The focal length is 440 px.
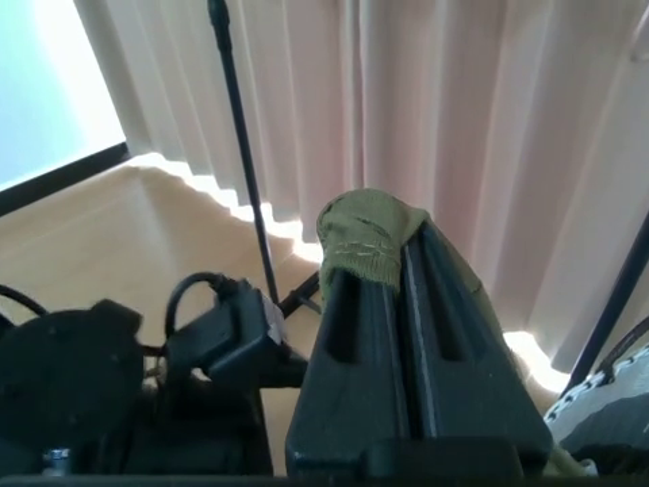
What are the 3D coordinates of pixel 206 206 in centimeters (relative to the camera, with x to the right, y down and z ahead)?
(-43.3, -13.7, 164.1)

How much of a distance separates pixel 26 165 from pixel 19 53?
1.365ft

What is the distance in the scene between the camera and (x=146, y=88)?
54.96 inches

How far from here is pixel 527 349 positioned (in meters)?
1.016

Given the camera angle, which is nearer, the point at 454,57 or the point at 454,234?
the point at 454,57

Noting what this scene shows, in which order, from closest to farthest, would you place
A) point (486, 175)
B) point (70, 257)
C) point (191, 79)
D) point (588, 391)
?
1. point (588, 391)
2. point (486, 175)
3. point (191, 79)
4. point (70, 257)

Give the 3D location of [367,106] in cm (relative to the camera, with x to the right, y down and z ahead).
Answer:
(9.0, -28.4, 89.7)

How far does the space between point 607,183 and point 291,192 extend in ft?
2.565

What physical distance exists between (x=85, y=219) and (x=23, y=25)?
0.715 meters

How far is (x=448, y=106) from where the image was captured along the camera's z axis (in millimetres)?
797

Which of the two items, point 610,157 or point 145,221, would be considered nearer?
point 610,157

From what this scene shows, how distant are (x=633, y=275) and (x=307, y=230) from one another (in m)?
0.863

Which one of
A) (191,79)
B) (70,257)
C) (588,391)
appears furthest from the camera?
(70,257)

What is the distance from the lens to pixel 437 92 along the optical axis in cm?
78.9

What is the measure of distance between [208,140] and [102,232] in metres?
0.572

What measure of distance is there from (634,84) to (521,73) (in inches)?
6.49

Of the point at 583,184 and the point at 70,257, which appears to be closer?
the point at 583,184

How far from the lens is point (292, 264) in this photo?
52.85 inches

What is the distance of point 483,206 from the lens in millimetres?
876

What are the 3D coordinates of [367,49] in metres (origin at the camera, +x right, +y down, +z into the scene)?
(0.082, -0.368, 0.819)

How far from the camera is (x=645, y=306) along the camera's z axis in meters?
0.772

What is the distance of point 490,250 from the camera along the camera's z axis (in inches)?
37.01

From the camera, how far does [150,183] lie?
70.88 inches
